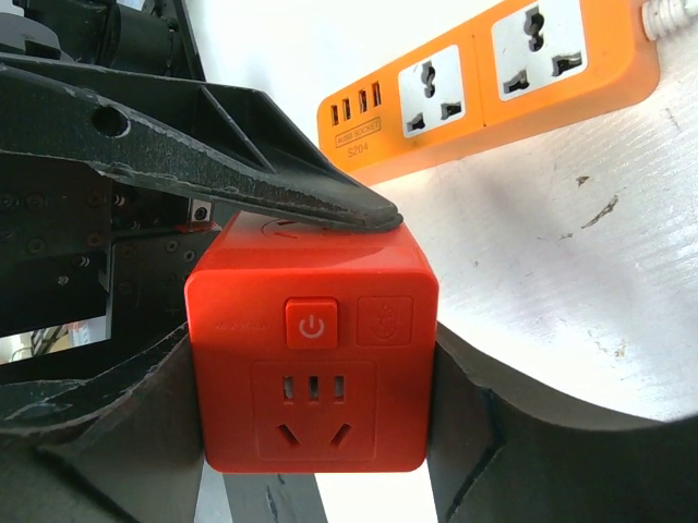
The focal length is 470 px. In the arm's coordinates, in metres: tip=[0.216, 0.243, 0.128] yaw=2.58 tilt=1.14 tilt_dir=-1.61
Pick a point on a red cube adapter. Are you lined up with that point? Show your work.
Red cube adapter: pixel (312, 296)
Spot straight below the gripper: (494, 306)
Error right in the image ≈ 0.035 m, ignoring height (the point only appears left of the landing spot because of the viewpoint)
Error up in the image ≈ 0.009 m
Image right, in the arm's axes = (cos(yaw), sin(yaw)) = (cos(2.58), sin(2.58)) = (-0.846, 0.533)
Image up, in the arm's axes = (-sin(yaw), cos(yaw)) = (-0.533, -0.846)
Move = error right × image right + error up × image up = 0.035 × (-0.846, 0.533) + 0.009 × (-0.533, -0.846) = (-0.034, 0.011) m
New position = tip + move = (0.216, 0.243) + (-0.034, 0.011) = (0.182, 0.254) m
Distance to move = √((-0.034)² + 0.011²) = 0.036 m
Lined up (within 0.02 m)? 0.036 ≥ 0.02, so no
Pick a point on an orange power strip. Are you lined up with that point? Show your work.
Orange power strip: pixel (546, 62)
Spot straight below the gripper: (494, 306)
Error right in the image ≈ 0.040 m
Error up in the image ≈ 0.094 m
Image right, in the arm's axes = (cos(yaw), sin(yaw)) = (cos(2.58), sin(2.58)) = (-0.846, 0.533)
Image up, in the arm's axes = (-sin(yaw), cos(yaw)) = (-0.533, -0.846)
Move = error right × image right + error up × image up = 0.040 × (-0.846, 0.533) + 0.094 × (-0.533, -0.846) = (-0.084, -0.058) m
New position = tip + move = (0.216, 0.243) + (-0.084, -0.058) = (0.132, 0.185) m
Distance to move = √((-0.084)² + (-0.058)²) = 0.102 m
Lined up (within 0.02 m)? 0.102 ≥ 0.02, so no
